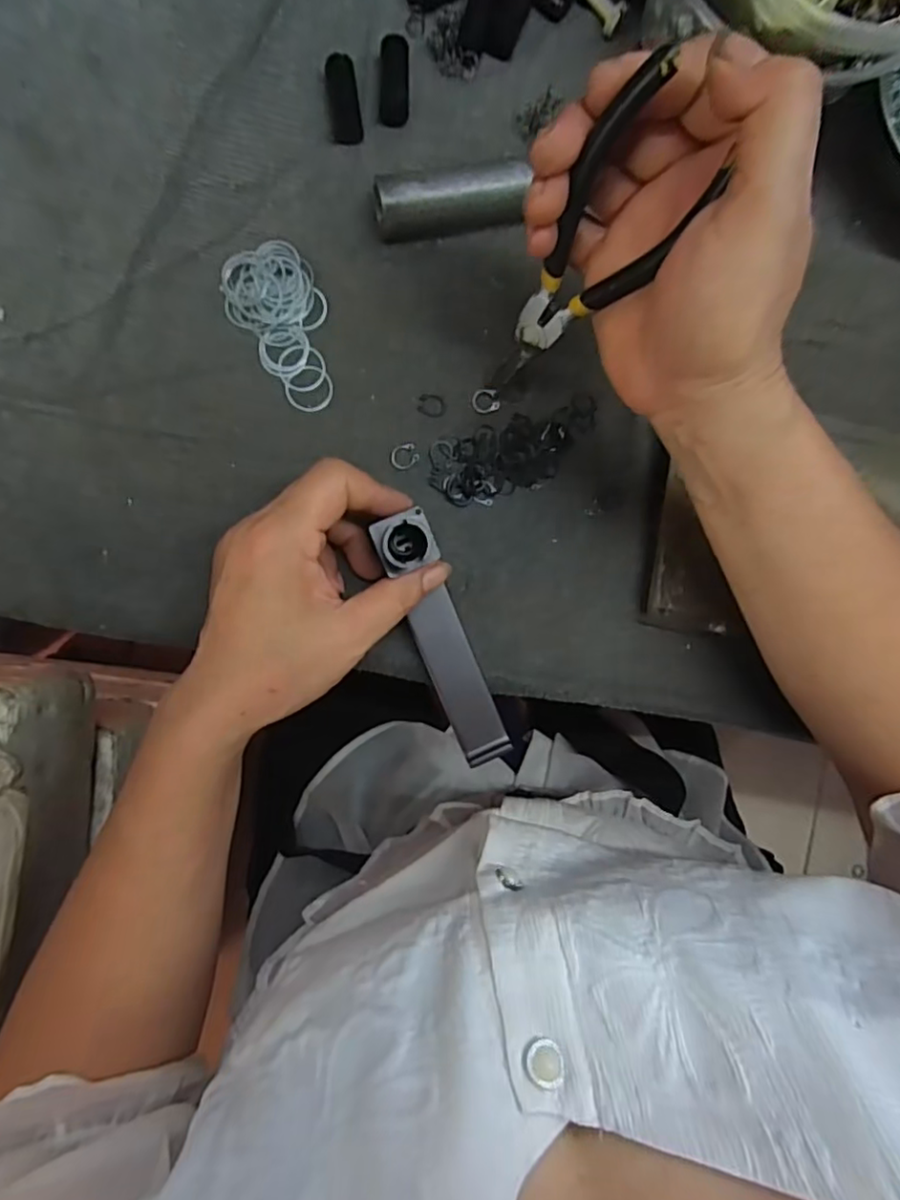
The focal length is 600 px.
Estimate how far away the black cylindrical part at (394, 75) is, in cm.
30.7
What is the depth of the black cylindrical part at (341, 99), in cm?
30.0
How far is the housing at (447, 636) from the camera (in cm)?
28.3
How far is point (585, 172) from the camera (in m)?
0.234
